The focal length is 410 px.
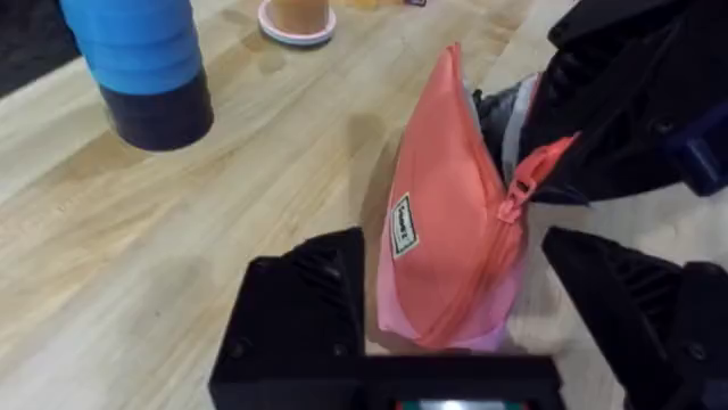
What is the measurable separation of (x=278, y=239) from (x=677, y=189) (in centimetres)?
36.7

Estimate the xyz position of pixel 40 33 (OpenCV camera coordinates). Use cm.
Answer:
(-127.5, -69.8, 164.7)

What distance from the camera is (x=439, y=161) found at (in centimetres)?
22.5

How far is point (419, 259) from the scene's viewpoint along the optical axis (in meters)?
0.222

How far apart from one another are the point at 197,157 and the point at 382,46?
9.37 inches

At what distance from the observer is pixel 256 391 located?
0.303 feet

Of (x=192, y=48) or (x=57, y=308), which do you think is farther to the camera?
(x=192, y=48)

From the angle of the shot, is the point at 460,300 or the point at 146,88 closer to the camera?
the point at 460,300

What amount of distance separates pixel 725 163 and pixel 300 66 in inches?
13.97

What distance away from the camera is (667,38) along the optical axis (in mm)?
135

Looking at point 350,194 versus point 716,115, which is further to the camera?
point 350,194

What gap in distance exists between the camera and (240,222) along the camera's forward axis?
0.298 meters

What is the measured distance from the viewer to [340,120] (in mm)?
373

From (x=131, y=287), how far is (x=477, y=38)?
1.430ft

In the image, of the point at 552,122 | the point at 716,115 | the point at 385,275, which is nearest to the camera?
the point at 716,115

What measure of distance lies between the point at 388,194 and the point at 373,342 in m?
0.125

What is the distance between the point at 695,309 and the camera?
0.389 ft

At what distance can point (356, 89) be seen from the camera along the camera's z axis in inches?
15.80

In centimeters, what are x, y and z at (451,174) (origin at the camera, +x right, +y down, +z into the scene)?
(4.8, -1.8, 22.2)

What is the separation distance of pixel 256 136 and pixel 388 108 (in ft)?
0.415

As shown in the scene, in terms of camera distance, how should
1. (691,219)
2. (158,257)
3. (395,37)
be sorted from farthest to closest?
(395,37) > (691,219) > (158,257)

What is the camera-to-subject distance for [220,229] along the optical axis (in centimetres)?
29.3

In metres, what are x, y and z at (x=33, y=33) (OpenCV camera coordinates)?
(-1.295, -0.695, 1.640)
